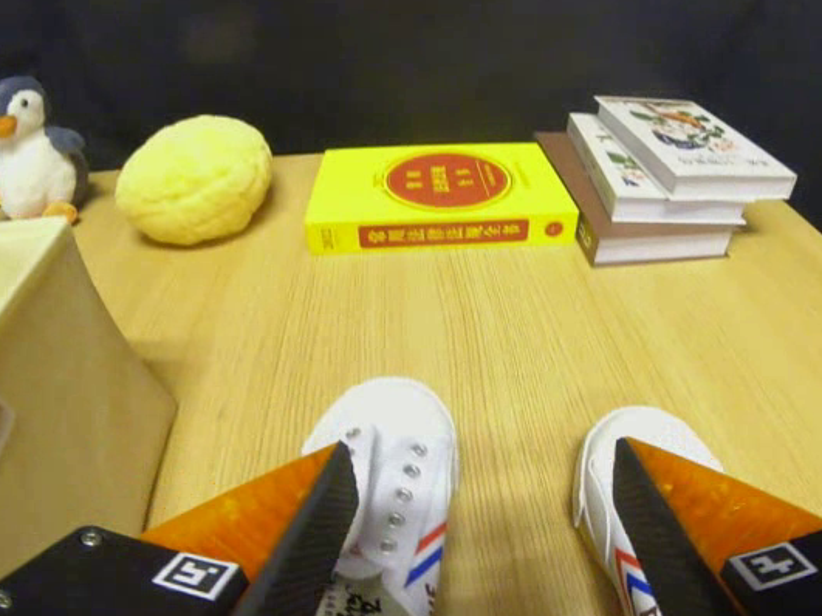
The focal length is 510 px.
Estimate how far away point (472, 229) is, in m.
0.48
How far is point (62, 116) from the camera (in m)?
0.68
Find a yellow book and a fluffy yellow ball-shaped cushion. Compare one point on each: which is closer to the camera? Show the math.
Yellow book: pixel (452, 195), depth ~ 50.3 cm
Fluffy yellow ball-shaped cushion: pixel (191, 191), depth ~ 42.5 cm
Depths: 42.5 < 50.3
Closer to the camera: fluffy yellow ball-shaped cushion
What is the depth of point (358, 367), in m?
0.35
